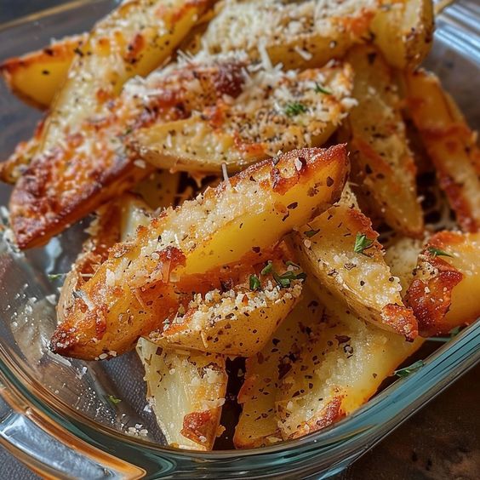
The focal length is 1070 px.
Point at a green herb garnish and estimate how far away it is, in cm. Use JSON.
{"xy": [409, 369], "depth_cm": 26.9}
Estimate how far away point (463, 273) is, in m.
0.29
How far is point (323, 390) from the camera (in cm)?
27.2
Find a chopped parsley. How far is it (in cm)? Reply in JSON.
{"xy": [288, 278], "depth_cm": 27.4}
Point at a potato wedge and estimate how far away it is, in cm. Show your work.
Pixel: (197, 248)
Endpoints: (51, 347), (345, 148)
Apparent span = √((345 − 51)² + (347 − 148)²) = 355 px
Real span ≈ 9.0 cm
Distance = focal length × real span / apparent span = 1070 × 9.0 / 355 = 27.1 cm
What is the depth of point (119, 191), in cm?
33.1
